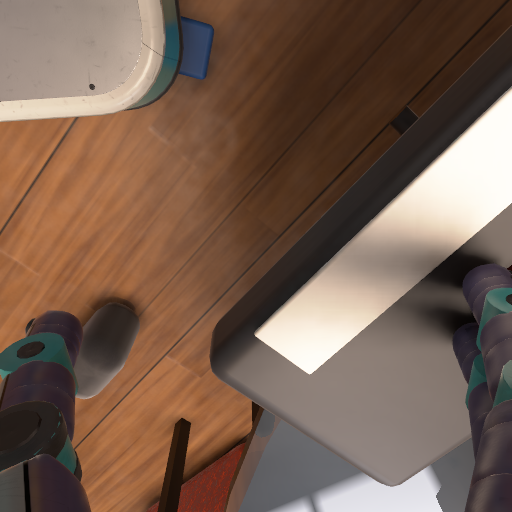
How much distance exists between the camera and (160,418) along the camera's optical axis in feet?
3.934

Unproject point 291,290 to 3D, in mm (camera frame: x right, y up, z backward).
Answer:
(11, -11, -118)

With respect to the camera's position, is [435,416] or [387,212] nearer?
[387,212]

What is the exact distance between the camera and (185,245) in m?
0.962

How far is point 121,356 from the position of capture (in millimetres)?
868

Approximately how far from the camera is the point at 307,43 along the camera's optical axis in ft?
2.579

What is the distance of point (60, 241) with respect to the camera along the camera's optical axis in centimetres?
94.8

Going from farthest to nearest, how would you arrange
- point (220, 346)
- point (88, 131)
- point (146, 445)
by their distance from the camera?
point (146, 445), point (88, 131), point (220, 346)

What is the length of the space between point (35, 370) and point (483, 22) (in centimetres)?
99.4

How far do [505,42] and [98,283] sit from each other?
1.022m

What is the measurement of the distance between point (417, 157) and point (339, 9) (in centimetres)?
81.4

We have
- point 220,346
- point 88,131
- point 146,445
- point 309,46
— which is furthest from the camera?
point 146,445

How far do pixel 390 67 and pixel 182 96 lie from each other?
17.43 inches

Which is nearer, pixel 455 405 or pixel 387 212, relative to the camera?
pixel 387 212

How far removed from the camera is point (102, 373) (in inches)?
33.39

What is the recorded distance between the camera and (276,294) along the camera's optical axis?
12.1cm

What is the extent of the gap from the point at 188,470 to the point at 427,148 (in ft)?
4.726

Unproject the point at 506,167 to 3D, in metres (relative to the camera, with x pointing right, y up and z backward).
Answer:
(0.065, 0.023, -0.100)

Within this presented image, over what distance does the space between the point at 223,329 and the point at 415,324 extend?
6.3 cm

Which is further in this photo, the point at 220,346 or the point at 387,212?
the point at 220,346

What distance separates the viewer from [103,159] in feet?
2.853

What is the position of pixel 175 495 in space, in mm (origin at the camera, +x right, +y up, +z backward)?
(-207, -615, -989)

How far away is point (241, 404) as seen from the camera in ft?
3.887
